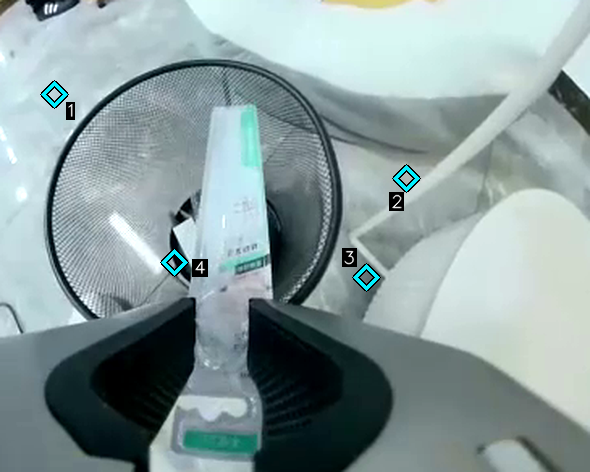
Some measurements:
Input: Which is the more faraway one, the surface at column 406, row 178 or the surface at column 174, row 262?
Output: surface at column 406, row 178
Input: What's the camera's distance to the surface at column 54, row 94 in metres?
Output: 0.396
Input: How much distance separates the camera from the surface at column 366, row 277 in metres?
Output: 0.416
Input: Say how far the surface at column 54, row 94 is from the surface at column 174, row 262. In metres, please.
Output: 0.653
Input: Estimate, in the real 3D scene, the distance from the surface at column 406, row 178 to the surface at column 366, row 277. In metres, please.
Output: 0.201
